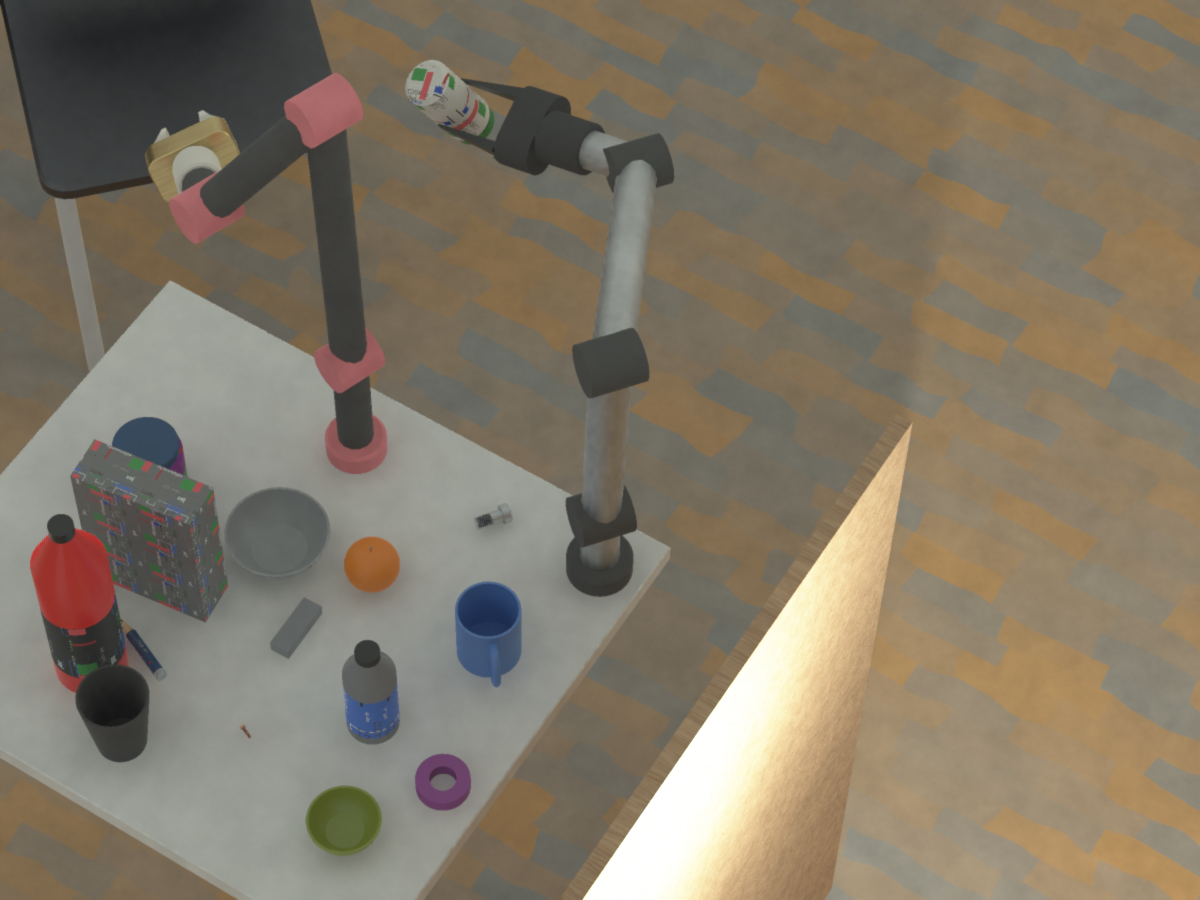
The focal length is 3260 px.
Distance (the mug at 488,630, the bowl at 277,532): 0.30 m
measured distance the point at 298,645 to the point at 1091,143: 1.88 m
lens-to-bottle at 370,694 distance: 3.75 m
depth of the point at 131,547: 3.87 m
the bowl at 277,532 distance from lens: 4.01 m
depth to the mug at 488,630: 3.94 m
depth order the point at 298,645 vs the point at 392,298 - farther: the point at 392,298
range to the point at 196,152: 3.77 m
